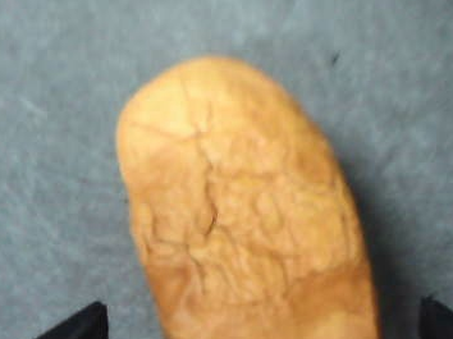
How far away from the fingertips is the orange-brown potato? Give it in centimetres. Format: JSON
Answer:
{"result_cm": 1.9}
